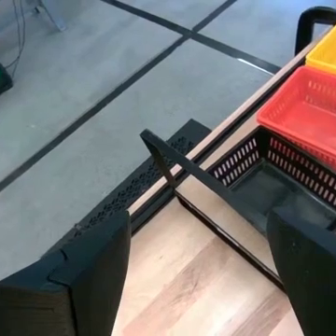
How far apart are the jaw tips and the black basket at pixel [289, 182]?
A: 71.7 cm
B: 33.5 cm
B
